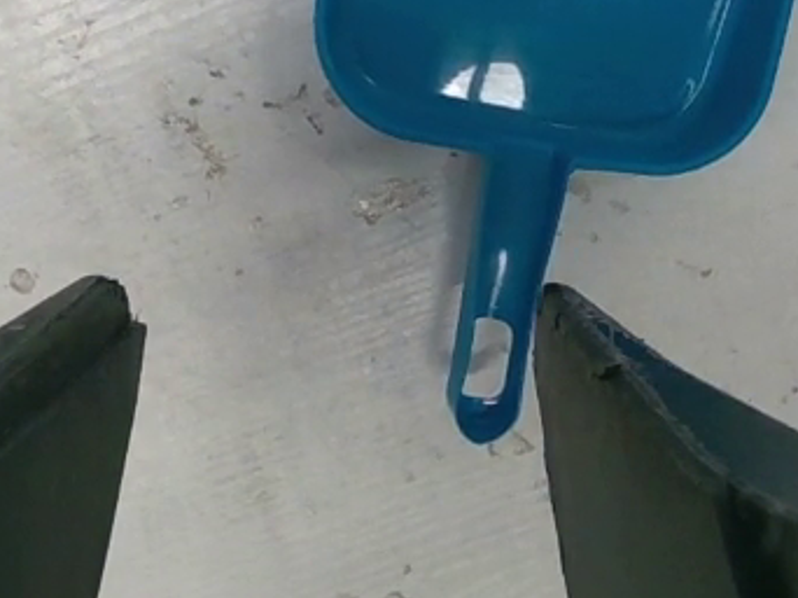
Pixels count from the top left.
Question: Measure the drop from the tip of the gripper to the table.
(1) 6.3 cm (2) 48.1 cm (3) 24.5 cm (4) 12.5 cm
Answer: 4

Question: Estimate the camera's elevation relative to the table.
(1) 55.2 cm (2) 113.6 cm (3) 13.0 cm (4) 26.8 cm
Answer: 4

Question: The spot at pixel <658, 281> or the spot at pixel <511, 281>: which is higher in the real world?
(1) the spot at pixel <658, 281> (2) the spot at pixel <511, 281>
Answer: 2

